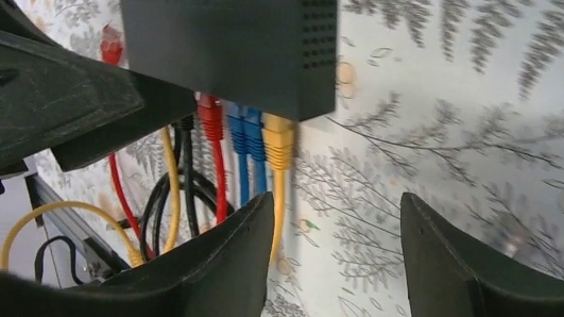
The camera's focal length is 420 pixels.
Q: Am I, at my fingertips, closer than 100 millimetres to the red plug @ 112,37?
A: no
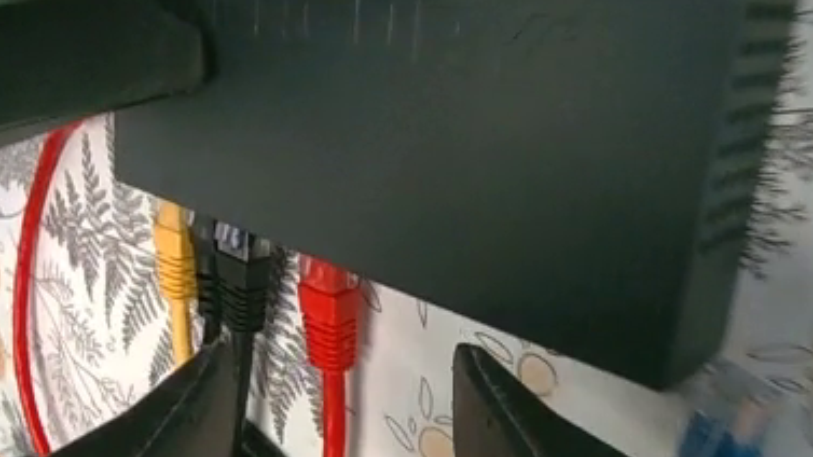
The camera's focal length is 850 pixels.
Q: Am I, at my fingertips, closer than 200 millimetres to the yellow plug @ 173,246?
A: yes
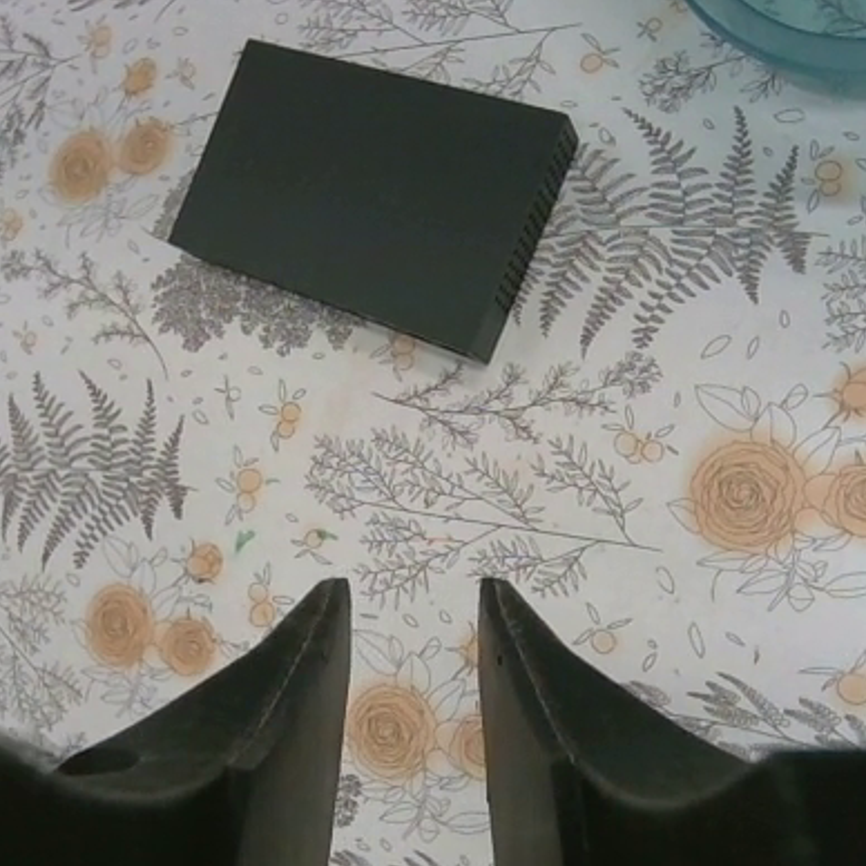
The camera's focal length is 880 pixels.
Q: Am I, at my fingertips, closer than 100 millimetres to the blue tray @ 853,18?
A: no
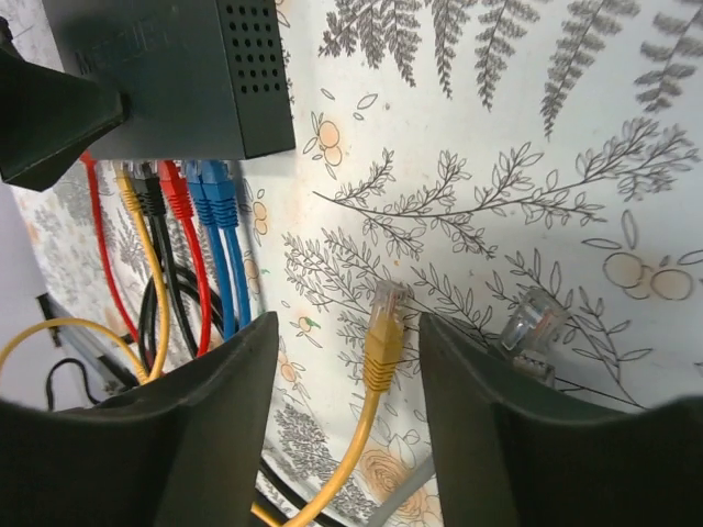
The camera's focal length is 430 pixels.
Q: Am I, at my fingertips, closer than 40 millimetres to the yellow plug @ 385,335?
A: yes
